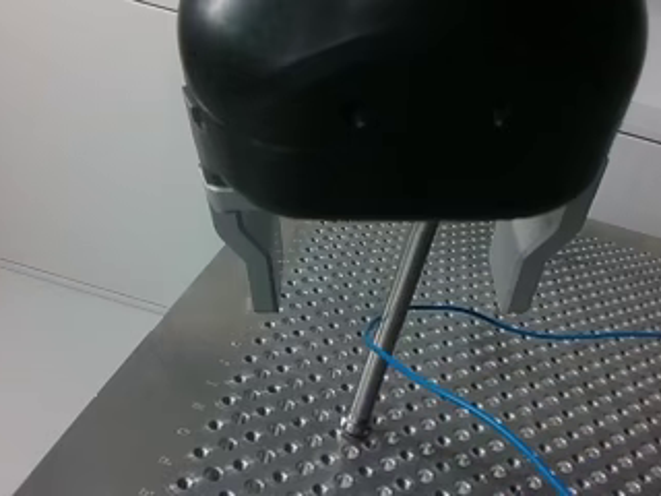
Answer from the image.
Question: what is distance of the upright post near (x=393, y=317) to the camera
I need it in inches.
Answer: Approximately 11.9 in

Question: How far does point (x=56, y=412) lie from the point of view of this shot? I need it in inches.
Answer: Approximately 47.0 in

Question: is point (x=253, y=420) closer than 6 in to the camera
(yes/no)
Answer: No

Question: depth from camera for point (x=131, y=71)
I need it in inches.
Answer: Approximately 49.6 in

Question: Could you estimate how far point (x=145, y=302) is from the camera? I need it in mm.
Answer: Approximately 1499 mm

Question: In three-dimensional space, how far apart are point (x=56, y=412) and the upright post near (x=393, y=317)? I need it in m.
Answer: Approximately 1.084 m

